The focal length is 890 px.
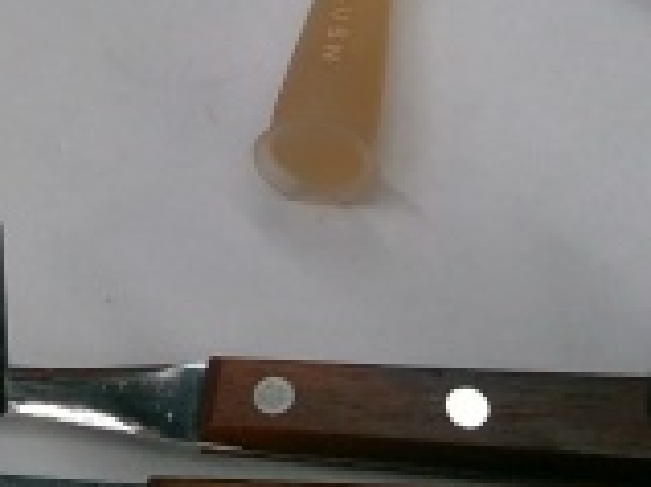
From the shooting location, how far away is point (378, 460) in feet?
0.412

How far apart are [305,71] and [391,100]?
0.073 feet

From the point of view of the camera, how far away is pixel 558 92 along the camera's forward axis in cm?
17.0

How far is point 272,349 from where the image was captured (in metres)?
0.139

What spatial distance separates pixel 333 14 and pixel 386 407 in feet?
0.245

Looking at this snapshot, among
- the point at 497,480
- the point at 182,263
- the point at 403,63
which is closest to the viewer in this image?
the point at 497,480

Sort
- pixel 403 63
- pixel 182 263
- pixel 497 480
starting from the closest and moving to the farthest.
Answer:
pixel 497 480, pixel 182 263, pixel 403 63

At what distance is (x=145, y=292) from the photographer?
0.144m

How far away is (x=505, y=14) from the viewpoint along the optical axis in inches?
7.14

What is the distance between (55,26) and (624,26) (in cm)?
11.5

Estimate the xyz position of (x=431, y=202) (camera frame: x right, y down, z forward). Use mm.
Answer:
(18, -7, 155)

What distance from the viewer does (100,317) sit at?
0.142 metres

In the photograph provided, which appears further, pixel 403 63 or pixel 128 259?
pixel 403 63

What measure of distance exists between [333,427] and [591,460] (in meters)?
0.034

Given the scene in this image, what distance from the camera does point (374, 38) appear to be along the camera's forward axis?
0.161 metres

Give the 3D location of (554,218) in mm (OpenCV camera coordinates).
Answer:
(38, -4, 154)

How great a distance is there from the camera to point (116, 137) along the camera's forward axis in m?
0.163

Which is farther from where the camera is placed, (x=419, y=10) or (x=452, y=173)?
(x=419, y=10)

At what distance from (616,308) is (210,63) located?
0.285ft

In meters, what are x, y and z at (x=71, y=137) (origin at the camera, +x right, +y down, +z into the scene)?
(-0.048, -0.020, 0.163)

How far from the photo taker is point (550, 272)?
0.148 meters

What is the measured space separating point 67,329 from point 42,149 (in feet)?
0.129

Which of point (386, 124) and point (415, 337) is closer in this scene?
point (415, 337)
